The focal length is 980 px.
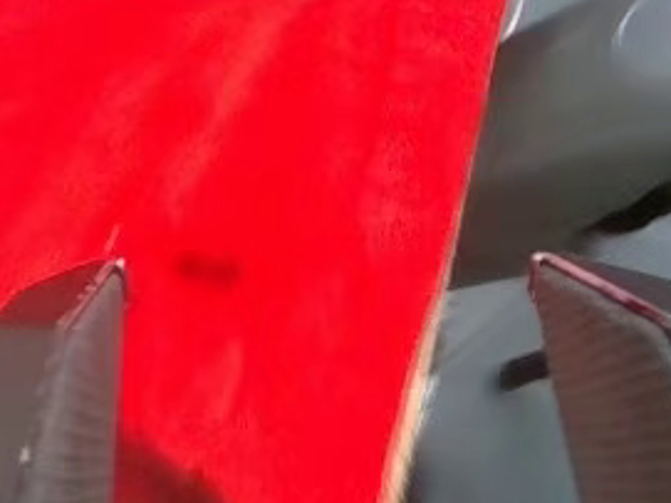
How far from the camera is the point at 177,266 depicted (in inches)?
5.37

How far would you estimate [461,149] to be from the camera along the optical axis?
168mm

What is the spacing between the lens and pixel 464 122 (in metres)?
0.172

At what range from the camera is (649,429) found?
0.081 m

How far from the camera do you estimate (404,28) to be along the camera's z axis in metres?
0.178

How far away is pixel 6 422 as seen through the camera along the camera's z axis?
0.069 m

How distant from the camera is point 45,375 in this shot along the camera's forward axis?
0.243 feet

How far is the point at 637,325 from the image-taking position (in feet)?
0.276
